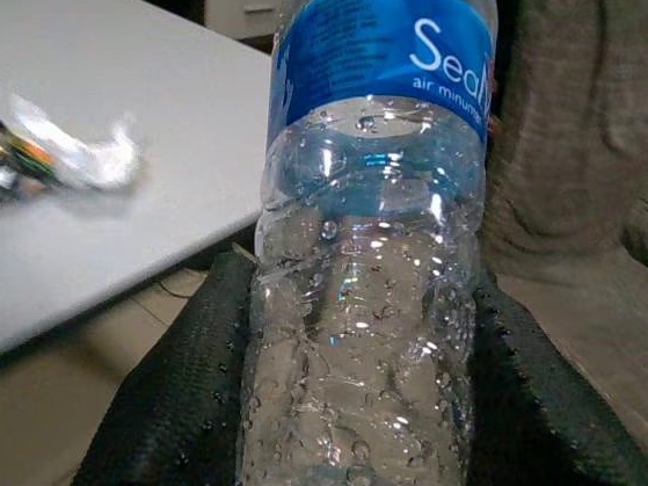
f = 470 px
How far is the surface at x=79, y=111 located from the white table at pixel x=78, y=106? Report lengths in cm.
1.2
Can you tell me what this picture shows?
A clear plastic water bottle with a blue label is between two black gripper fingers, with a white table and a crumpled wrapper off to the left.
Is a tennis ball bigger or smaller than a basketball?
A tennis ball is smaller than a basketball.
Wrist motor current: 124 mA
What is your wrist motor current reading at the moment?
124 mA
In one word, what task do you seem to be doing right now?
Grasping
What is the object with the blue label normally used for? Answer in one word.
Drinking
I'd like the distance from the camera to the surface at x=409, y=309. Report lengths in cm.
7.1
